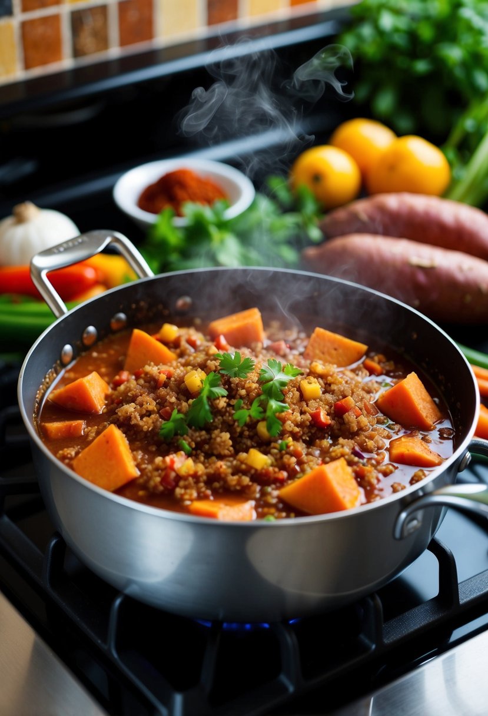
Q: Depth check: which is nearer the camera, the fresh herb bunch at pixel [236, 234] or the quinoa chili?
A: The quinoa chili is nearer the lens.
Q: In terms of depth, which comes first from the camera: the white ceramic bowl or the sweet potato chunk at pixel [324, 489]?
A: The sweet potato chunk.
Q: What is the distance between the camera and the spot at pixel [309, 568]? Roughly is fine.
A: Looks like 62 centimeters.
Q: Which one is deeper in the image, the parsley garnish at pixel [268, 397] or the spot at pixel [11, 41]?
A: The spot at pixel [11, 41], it's more distant.
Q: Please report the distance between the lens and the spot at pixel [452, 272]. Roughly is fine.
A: 92 centimeters from the camera.
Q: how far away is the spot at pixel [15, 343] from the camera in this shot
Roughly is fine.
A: Depth: 90 centimeters.
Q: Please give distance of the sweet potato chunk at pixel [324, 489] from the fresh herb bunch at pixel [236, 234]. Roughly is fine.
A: Around 37 centimeters, point to point.
